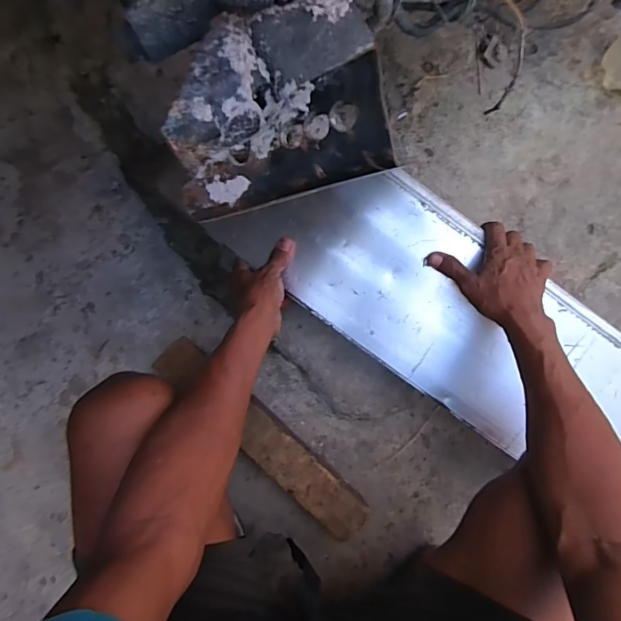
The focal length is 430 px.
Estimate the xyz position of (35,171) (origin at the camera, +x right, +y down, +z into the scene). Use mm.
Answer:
(-433, -219, 713)

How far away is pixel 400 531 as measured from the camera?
2.233 feet

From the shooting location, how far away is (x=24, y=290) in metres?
0.737

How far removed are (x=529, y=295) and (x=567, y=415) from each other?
147mm

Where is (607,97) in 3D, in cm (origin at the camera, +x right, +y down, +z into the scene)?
(49.4, -35.3, 69.0)

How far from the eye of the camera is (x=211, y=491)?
37.2 cm

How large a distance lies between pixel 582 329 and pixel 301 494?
46.3 cm

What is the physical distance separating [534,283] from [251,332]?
0.335 metres

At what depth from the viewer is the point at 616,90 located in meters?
0.690

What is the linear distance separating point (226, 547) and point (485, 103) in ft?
2.403

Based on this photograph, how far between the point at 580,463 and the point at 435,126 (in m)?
0.543

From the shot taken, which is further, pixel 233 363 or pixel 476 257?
pixel 476 257

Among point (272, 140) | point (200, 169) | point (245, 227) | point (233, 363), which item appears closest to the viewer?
point (272, 140)

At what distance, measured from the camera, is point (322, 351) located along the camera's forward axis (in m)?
0.671

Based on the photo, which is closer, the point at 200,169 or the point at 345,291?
the point at 200,169

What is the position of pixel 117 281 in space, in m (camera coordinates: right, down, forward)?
(-0.311, -0.046, 0.715)

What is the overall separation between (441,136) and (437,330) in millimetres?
330

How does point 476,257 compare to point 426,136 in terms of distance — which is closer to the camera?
point 476,257

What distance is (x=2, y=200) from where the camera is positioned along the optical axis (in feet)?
2.324

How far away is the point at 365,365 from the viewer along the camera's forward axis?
66.1 cm

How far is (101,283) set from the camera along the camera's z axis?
0.715 meters

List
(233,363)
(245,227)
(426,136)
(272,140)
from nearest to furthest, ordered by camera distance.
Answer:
(272,140) < (233,363) < (245,227) < (426,136)

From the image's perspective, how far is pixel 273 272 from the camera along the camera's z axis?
0.541 meters
